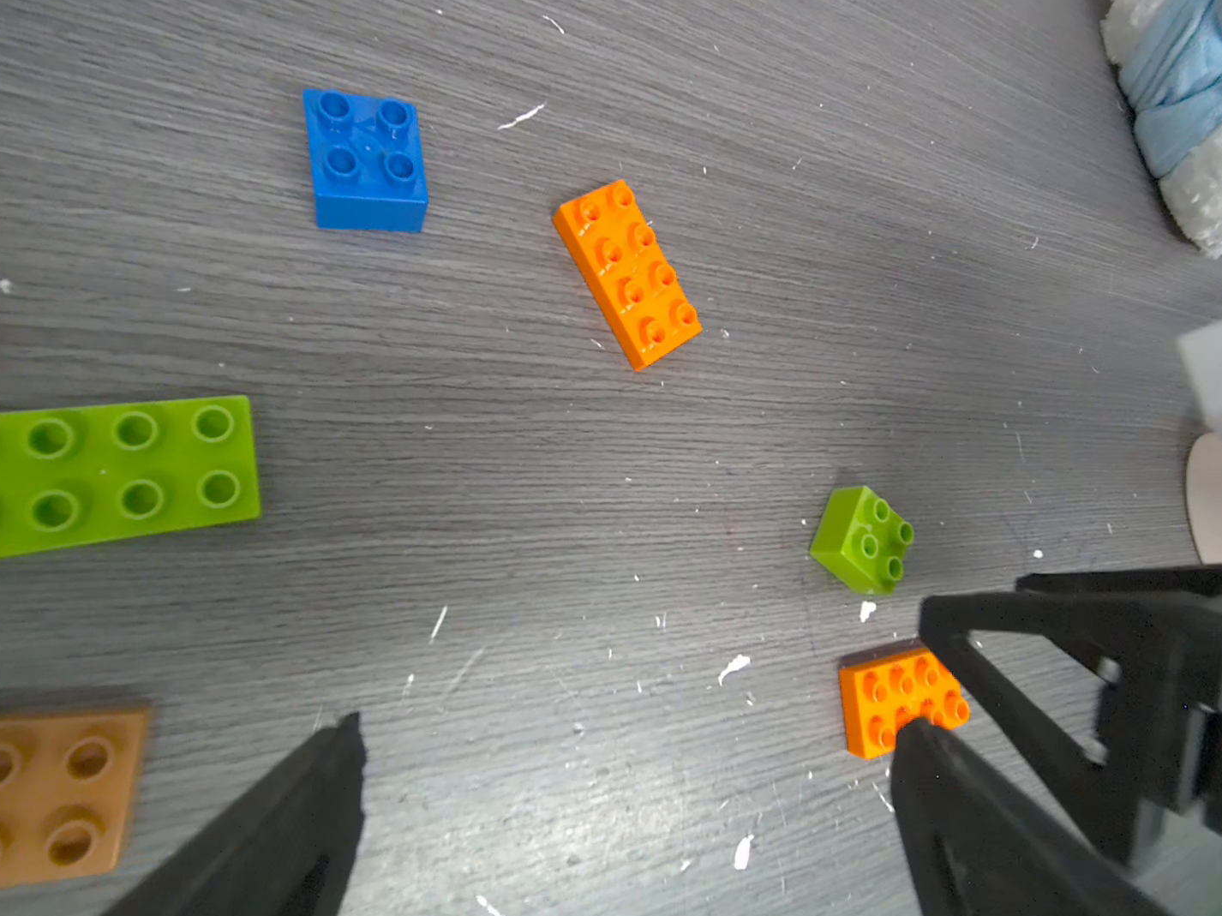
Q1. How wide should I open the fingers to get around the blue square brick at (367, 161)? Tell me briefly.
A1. Maybe 0.032 m.

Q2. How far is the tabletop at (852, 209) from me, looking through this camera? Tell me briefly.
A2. 0.298 m from the camera.

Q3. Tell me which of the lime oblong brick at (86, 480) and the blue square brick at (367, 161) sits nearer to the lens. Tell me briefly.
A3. The lime oblong brick, by the look of it.

